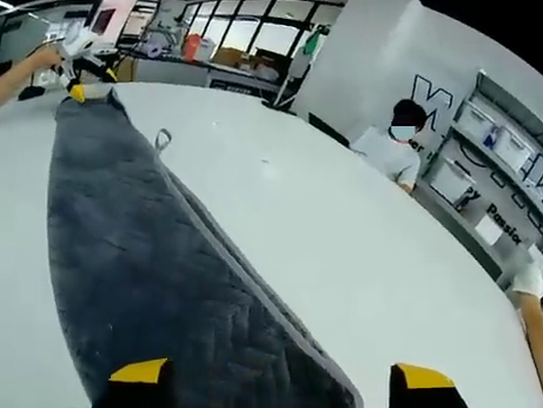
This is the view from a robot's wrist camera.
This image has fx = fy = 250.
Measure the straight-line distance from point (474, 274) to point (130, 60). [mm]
The segment joining point (474, 274) and point (130, 60) has a length of 2545mm.
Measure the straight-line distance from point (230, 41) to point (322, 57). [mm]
The segment joining point (230, 41) and point (322, 57) has a length of 2591mm.
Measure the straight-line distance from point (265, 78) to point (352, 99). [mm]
The segment joining point (265, 78) and point (352, 99) has a length of 994mm.
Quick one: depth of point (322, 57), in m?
Point (322, 57) has a depth from the camera of 2.679m.
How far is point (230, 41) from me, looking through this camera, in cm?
Seen from the camera, point (230, 41) lies at a depth of 423.3cm.
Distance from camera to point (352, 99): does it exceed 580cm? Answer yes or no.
no
